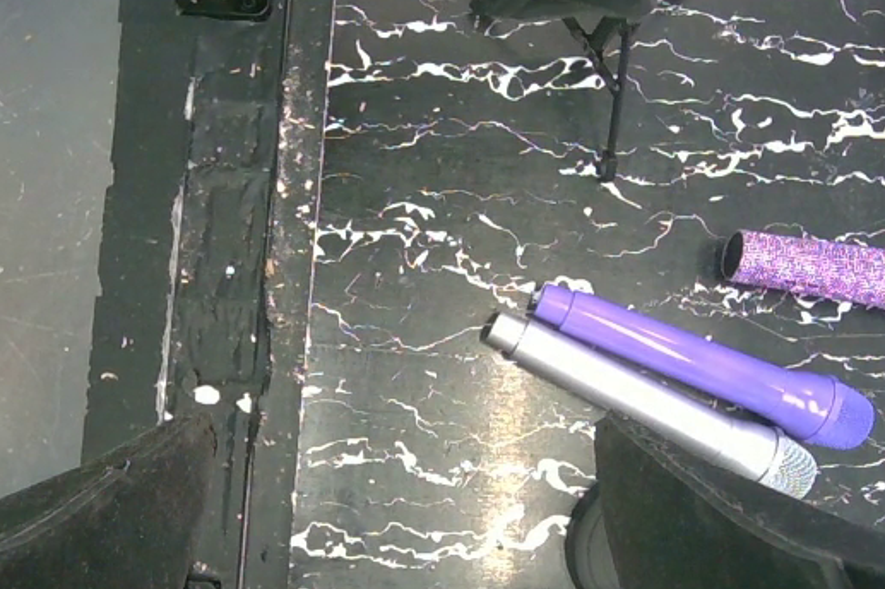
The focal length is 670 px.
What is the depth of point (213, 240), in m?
0.49
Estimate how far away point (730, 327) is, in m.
0.48
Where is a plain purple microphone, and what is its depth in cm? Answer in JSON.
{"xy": [820, 411], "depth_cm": 43.7}
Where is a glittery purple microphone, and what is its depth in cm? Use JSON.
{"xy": [873, 278], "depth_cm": 45.0}
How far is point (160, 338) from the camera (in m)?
0.48
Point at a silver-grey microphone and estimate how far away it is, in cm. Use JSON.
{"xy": [755, 451], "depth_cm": 43.7}
